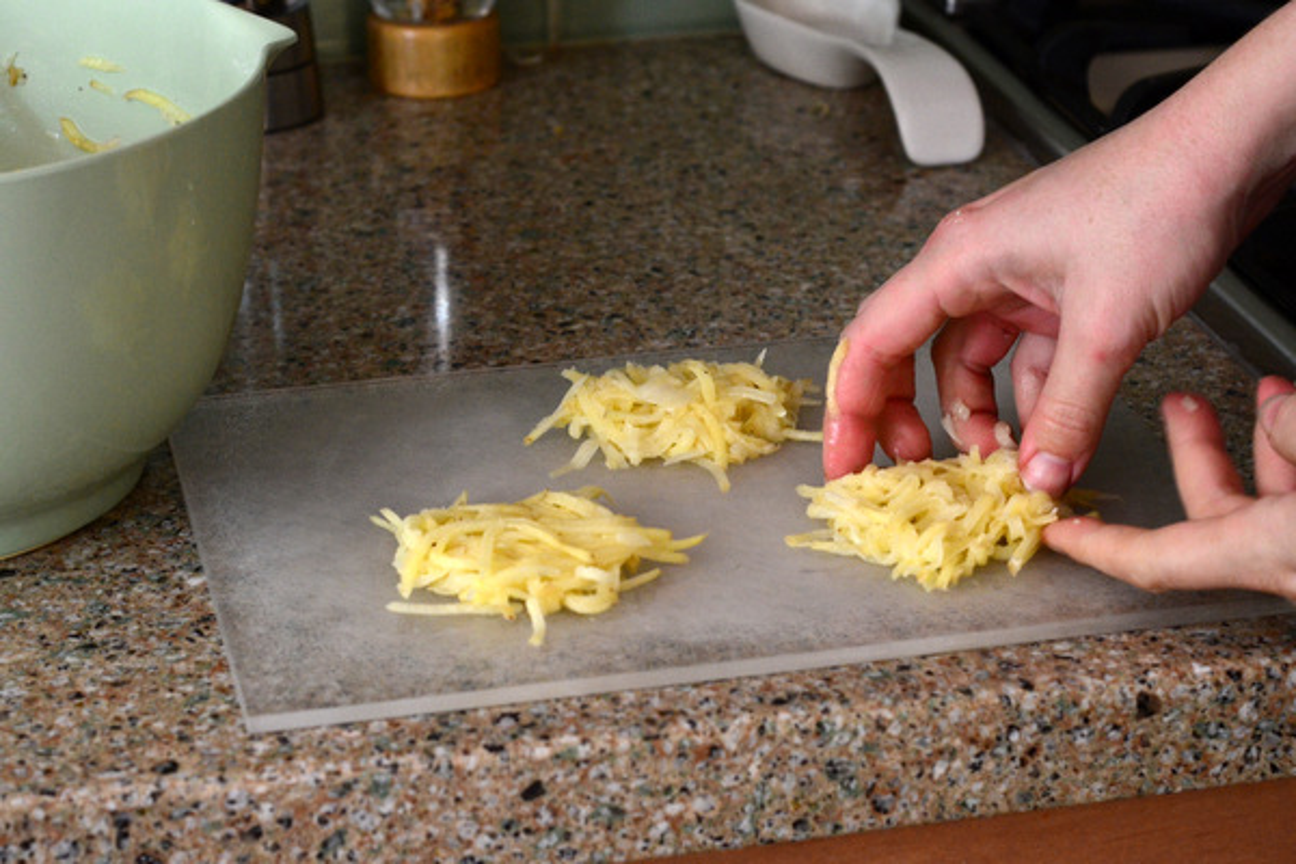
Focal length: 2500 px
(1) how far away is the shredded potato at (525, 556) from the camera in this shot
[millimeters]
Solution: Around 740 millimeters.
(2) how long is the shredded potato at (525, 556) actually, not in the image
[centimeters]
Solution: Around 9.0 centimeters.
